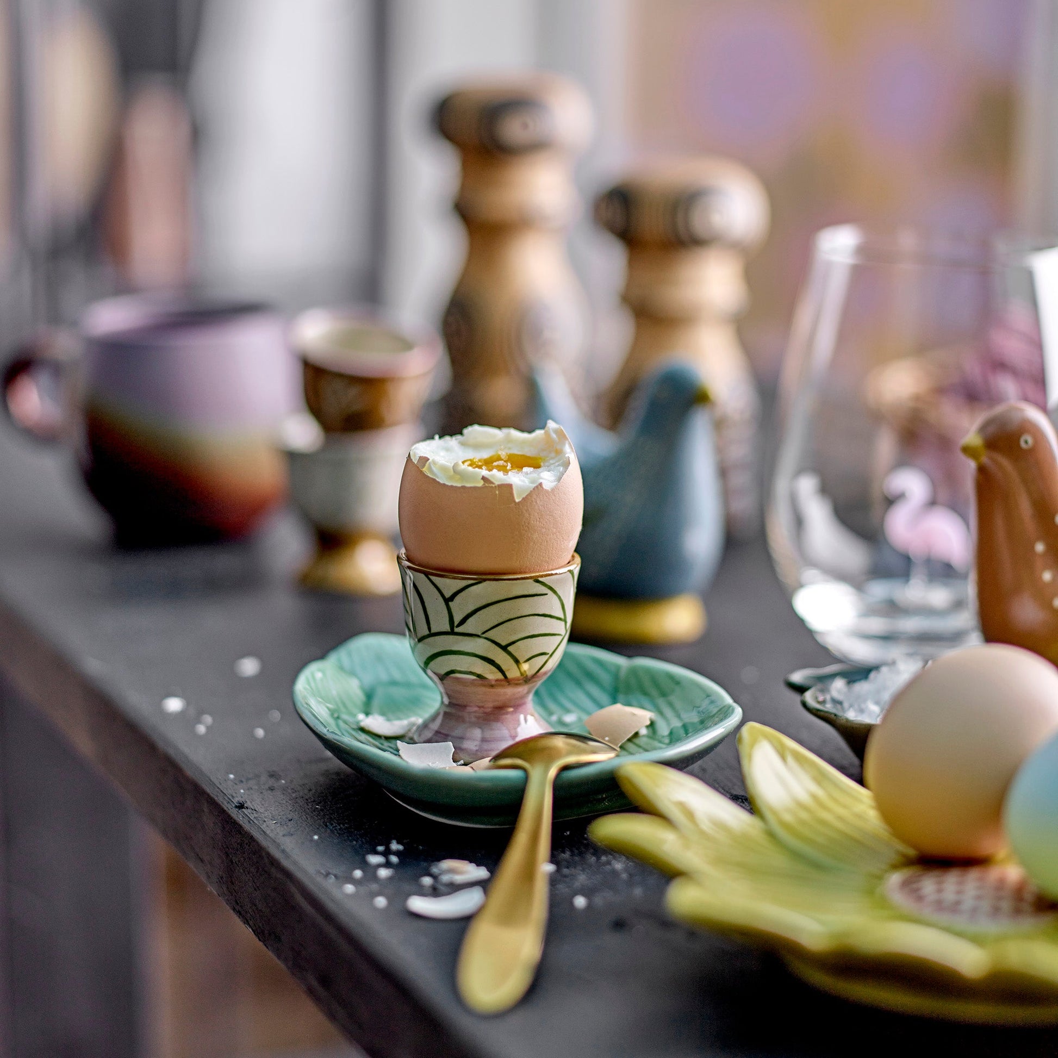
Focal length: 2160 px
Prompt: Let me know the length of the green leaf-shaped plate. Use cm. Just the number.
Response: 10.6

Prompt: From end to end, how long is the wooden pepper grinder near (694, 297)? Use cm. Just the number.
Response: 12.7

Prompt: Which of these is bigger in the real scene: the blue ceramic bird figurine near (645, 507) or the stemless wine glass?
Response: stemless wine glass

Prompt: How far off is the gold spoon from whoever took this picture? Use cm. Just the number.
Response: 45.7

